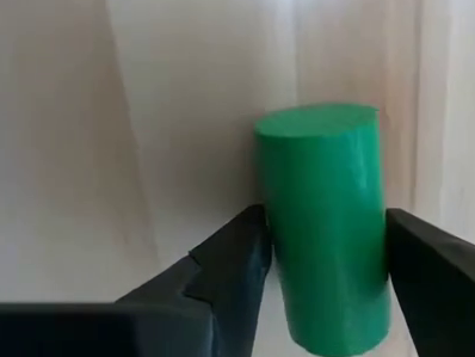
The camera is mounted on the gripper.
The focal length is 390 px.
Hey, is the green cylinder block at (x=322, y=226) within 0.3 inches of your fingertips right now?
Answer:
no
